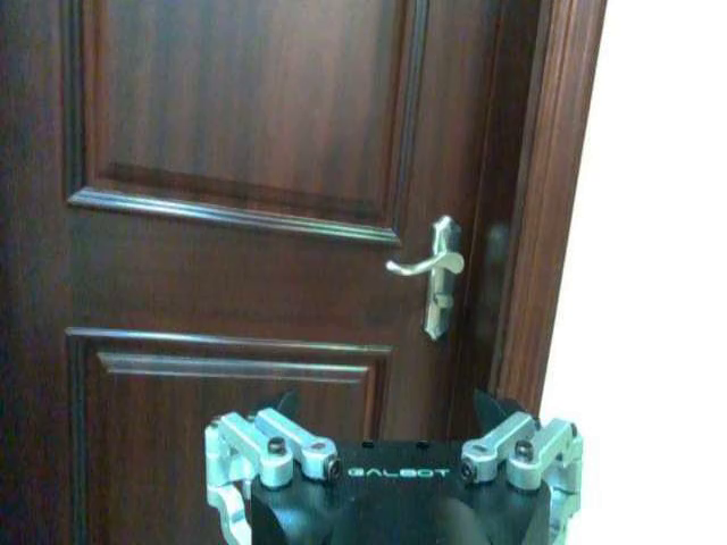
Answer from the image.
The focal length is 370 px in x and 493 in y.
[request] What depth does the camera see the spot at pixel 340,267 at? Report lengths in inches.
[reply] Approximately 22.9 inches
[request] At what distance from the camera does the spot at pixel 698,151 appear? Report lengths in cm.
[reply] Approximately 53.6 centimetres
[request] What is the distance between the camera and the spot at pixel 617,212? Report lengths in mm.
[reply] Approximately 551 millimetres
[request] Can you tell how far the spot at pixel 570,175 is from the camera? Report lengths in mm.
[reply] Approximately 498 millimetres
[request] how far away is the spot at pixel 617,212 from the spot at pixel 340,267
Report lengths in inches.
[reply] Approximately 16.5 inches
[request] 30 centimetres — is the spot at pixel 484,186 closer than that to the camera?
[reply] No
